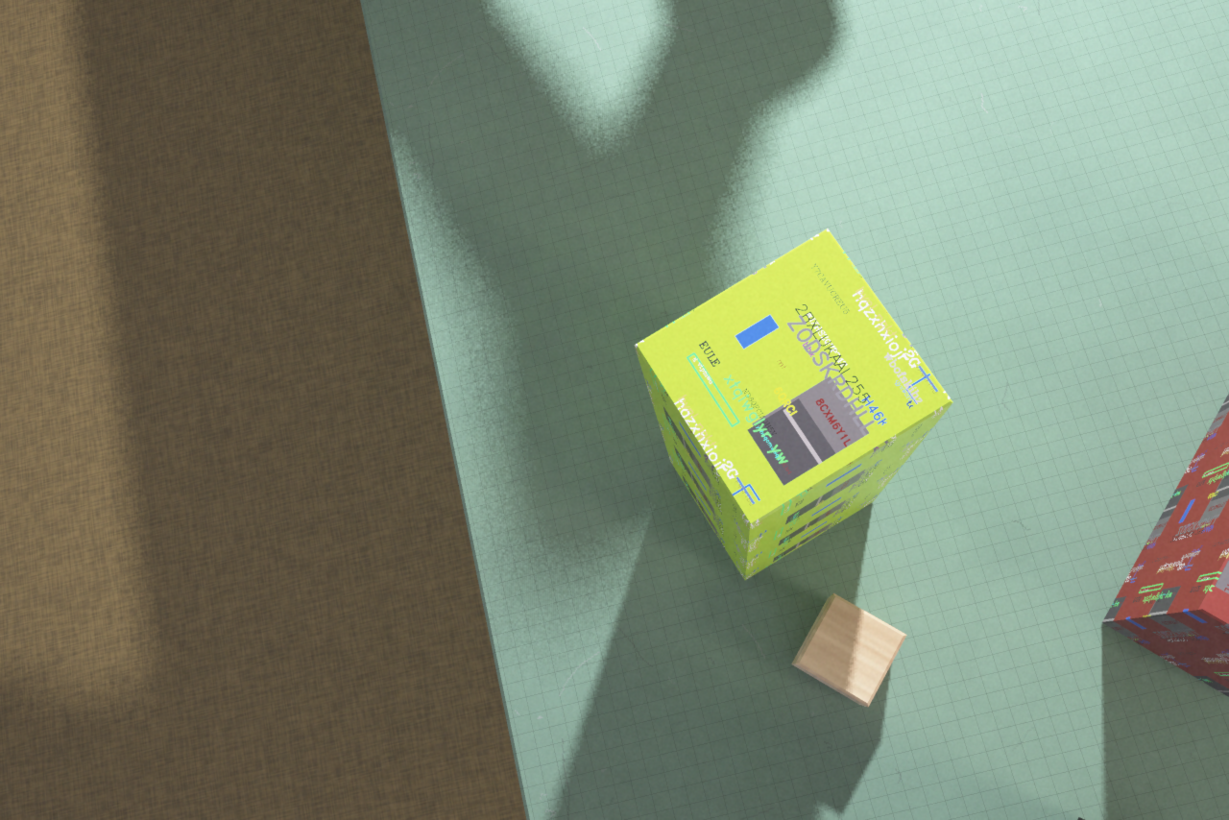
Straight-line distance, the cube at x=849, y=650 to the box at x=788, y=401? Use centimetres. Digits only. 17.9
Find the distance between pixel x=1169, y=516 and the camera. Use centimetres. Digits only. 47.9
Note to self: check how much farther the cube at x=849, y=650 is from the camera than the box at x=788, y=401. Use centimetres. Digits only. 13.4
